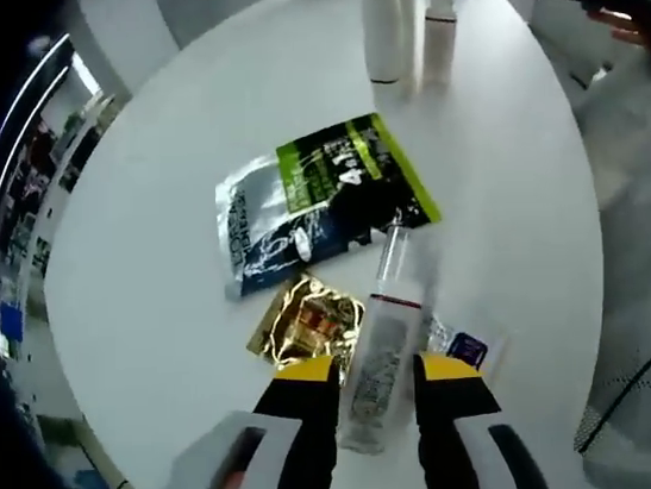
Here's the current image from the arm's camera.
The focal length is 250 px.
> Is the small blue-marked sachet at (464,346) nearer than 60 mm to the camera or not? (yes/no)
no
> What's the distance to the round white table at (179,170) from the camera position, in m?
~0.257 m
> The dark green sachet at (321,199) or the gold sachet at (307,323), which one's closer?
the gold sachet
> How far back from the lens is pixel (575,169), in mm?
~137 mm
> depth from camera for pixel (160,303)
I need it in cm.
~19.3 cm
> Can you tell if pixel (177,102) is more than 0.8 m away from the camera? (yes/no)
no
